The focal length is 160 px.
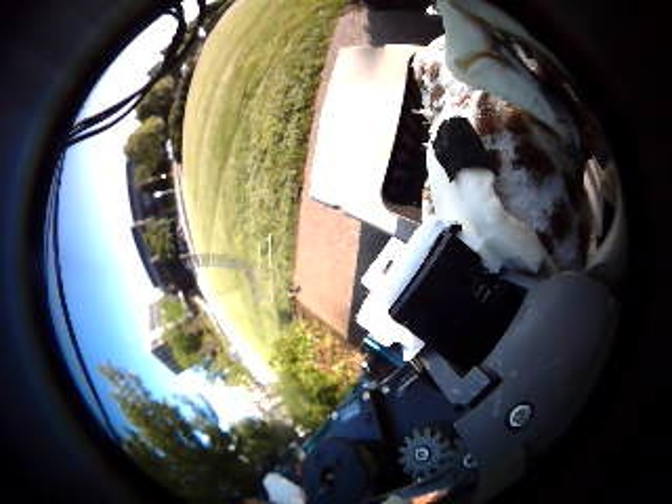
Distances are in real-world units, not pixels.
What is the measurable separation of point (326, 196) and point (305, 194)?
0.864 metres

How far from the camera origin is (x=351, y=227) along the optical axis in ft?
3.872

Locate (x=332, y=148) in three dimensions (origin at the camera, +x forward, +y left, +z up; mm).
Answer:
(475, 6, 331)

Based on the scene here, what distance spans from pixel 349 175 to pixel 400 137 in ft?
0.778

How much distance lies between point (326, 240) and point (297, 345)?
140.4 centimetres

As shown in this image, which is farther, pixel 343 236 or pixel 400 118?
pixel 343 236

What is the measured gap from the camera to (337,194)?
534 millimetres

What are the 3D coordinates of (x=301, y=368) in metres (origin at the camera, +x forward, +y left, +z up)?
(1.535, 0.385, -1.397)

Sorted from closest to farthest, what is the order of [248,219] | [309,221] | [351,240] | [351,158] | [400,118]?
[400,118], [351,158], [351,240], [309,221], [248,219]

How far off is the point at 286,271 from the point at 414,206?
183.6 cm

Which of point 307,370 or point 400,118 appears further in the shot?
point 307,370

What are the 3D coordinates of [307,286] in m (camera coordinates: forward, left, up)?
(1.816, 0.316, -0.457)

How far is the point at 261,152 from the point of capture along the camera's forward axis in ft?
4.933

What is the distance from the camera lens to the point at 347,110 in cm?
39.3

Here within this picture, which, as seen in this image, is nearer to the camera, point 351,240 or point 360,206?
point 360,206

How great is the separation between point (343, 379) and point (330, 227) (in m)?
1.682

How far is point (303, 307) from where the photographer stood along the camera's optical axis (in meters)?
2.067

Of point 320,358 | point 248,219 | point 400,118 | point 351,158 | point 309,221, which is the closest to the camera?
point 400,118

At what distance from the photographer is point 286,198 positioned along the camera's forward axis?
4.855 ft

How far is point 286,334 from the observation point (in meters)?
1.867

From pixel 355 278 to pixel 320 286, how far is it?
1.640ft

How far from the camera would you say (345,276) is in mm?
1392

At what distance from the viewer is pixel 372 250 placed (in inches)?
44.81
